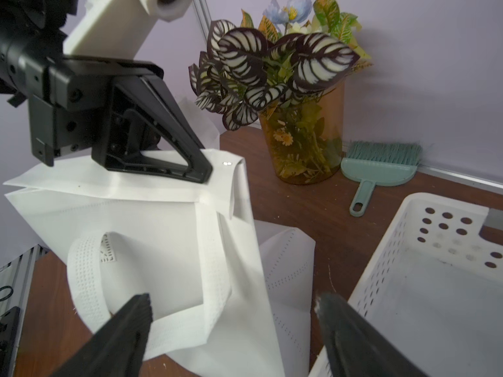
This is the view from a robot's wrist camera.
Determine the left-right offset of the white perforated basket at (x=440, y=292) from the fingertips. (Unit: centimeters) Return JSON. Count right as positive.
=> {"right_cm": 23.9}
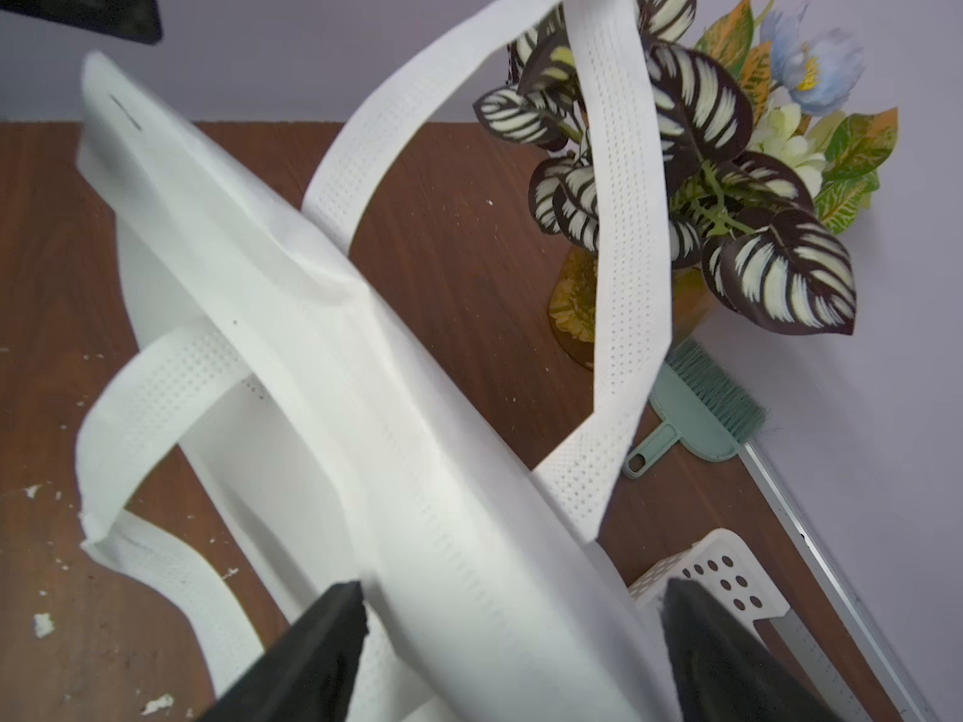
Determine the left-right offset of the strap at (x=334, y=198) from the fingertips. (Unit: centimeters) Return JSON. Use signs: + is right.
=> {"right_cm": -5.1}
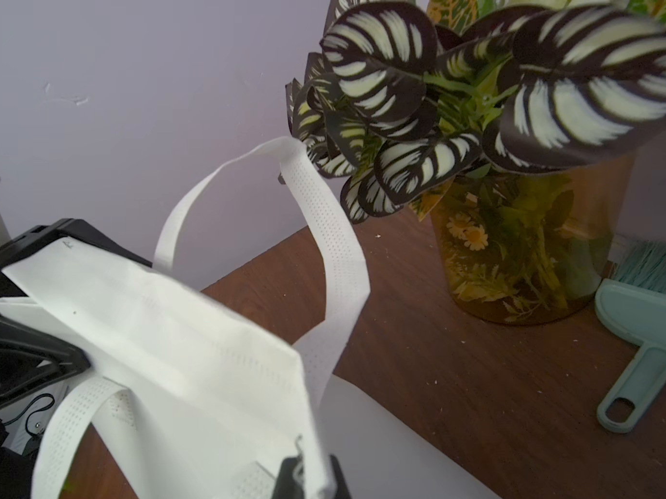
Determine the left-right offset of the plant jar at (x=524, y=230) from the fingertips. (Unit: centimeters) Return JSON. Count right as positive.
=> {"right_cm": 18.4}
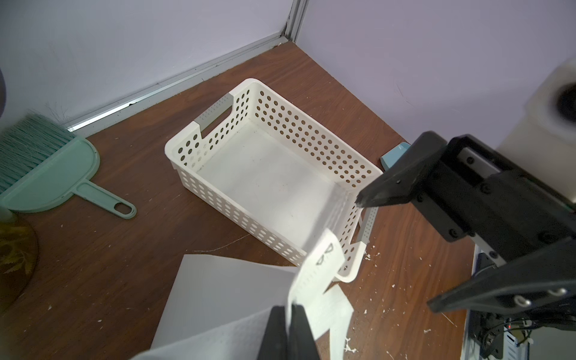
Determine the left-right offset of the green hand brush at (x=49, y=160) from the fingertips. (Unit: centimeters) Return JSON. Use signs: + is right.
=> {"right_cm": -32.1}
